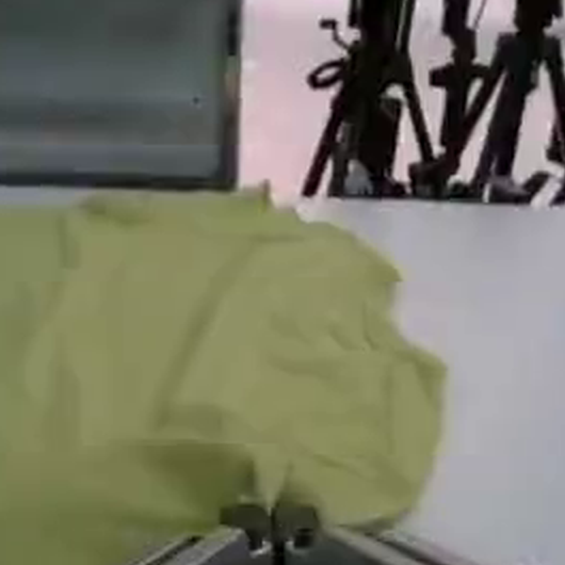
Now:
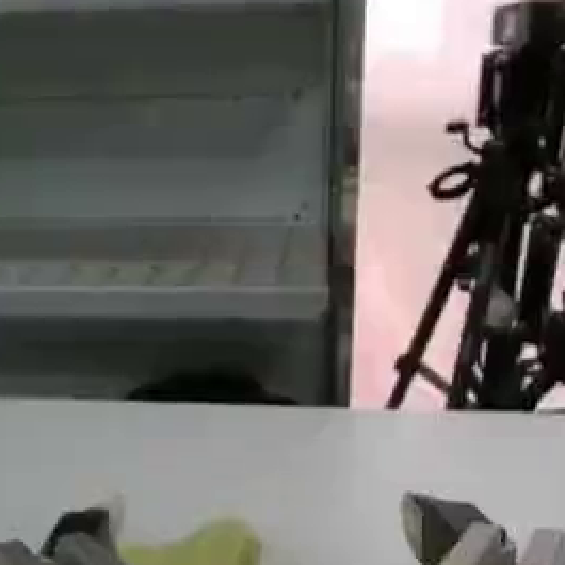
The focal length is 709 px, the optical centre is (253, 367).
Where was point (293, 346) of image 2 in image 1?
hidden
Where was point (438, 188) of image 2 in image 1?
[315, 79]
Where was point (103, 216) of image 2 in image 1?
[23, 93]
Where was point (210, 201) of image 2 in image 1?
[119, 83]
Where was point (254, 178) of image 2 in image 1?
[159, 64]
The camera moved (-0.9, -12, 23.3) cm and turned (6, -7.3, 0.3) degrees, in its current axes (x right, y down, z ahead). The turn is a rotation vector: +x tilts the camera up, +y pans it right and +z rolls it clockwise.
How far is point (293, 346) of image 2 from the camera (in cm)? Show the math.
Same point in image 1: hidden, so can't triangulate
Estimated depth ≈ 126.8 cm
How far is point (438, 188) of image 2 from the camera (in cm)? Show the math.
Same point in image 1: (315, 79)
Lens distortion: small
Without the rotation = (315, 79) rotated by (-6, 7.3, -0.3) degrees = (402, 157)
Disparity in x = 402 - 438 = -36 px
Pixels from centre = 402 - 253 = 149 px
Depth = (focal length × move right - pixels from centre × move ahead) / disparity = (709 × (-0.9) - 149 × 23.3) / (-36) = (-638.1 - 3471.7) / (-36) = -4109.8 / (-36) = 114.2 cm
